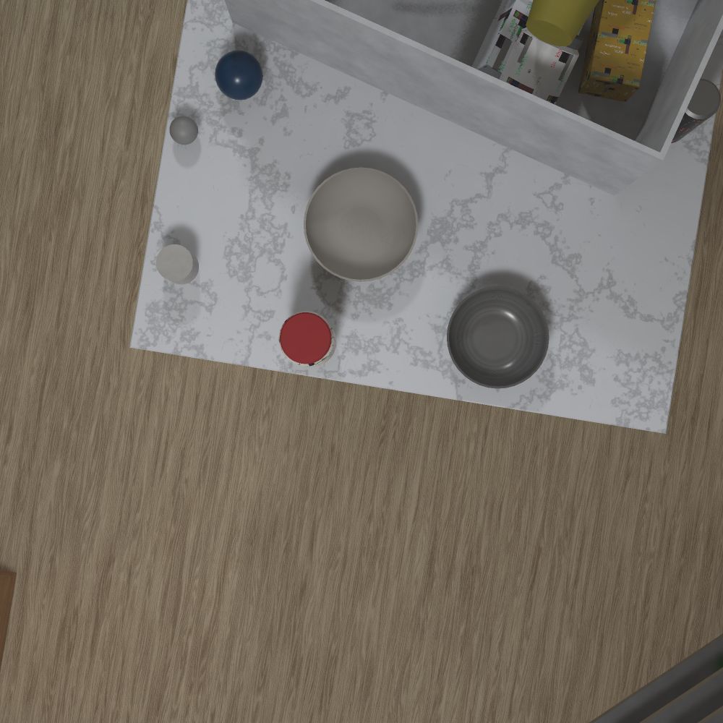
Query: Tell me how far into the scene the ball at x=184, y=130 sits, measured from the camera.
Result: 132cm from the camera.
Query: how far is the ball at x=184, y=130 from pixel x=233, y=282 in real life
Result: About 22cm apart.
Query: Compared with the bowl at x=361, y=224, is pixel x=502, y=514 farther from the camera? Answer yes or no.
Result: yes
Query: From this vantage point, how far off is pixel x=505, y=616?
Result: Estimated at 226cm.
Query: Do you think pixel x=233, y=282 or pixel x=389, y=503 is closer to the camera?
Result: Pretty sure it's pixel x=233, y=282.
